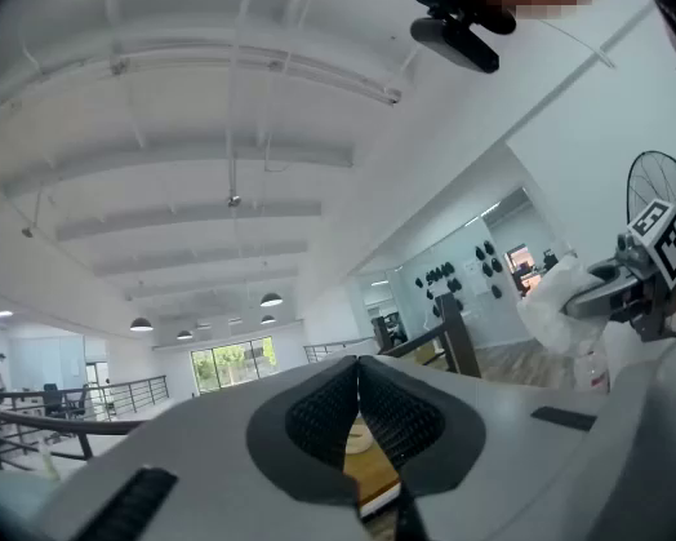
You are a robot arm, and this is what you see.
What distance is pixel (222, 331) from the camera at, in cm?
About 526 cm
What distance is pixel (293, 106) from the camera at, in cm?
About 170 cm
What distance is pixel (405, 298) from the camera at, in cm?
About 442 cm
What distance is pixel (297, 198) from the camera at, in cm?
About 328 cm
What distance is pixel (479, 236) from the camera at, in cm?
About 288 cm
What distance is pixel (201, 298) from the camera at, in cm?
About 497 cm
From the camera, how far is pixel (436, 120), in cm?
About 144 cm
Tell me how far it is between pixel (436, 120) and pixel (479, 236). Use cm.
About 228 cm
